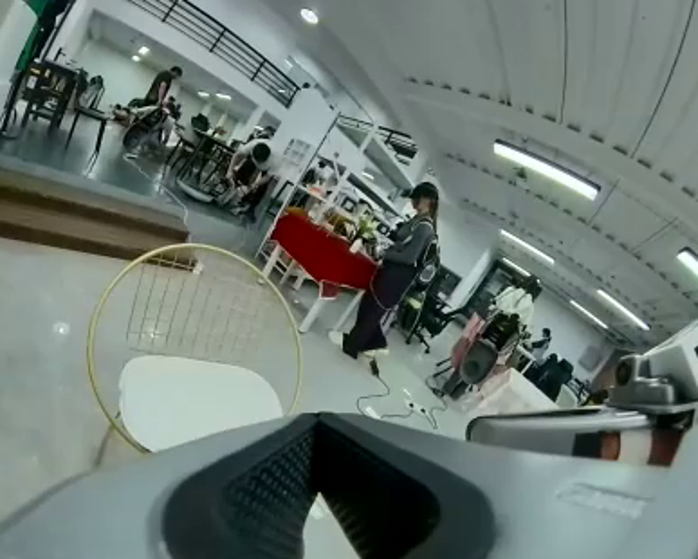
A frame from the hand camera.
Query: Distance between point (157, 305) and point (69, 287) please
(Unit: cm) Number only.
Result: 49.9
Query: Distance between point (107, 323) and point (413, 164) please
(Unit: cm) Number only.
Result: 462.5
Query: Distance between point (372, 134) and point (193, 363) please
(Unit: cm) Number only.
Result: 261.8
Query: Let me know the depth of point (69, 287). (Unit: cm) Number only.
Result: 97.1
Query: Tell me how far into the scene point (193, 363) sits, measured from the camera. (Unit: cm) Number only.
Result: 63.3
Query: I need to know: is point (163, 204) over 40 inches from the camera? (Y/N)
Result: Y.
